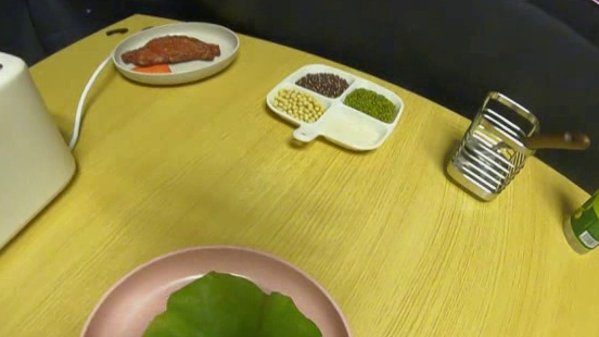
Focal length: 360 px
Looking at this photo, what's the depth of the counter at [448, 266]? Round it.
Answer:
31 cm
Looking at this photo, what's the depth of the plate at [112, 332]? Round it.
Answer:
21 cm
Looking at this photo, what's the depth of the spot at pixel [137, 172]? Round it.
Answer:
35 cm
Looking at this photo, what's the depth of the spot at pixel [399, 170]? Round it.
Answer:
40 cm
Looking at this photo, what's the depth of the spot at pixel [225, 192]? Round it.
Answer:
35 cm
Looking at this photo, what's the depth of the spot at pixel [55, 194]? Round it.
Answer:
30 cm
